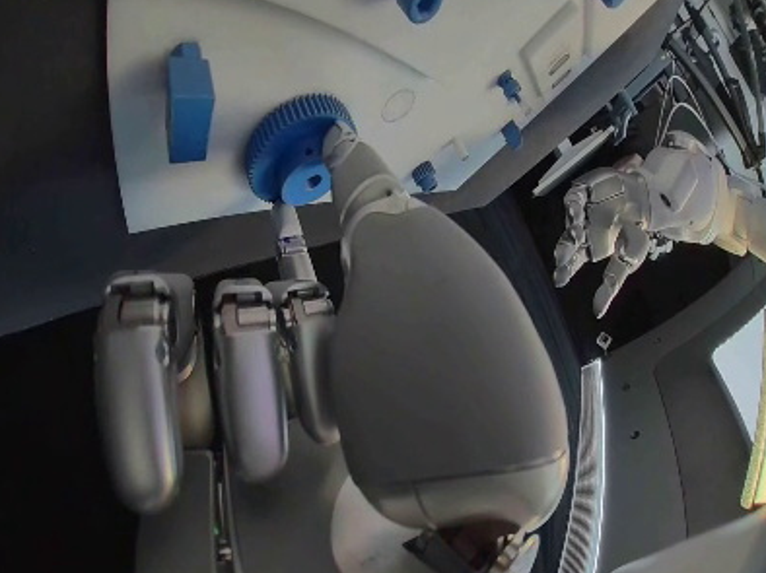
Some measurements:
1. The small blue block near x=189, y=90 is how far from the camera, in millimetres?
about 56 millimetres
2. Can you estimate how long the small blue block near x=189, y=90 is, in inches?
about 1.2 inches
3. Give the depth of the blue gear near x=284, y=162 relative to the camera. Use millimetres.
about 117 millimetres
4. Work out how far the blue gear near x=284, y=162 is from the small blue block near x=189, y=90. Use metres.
about 0.062 metres
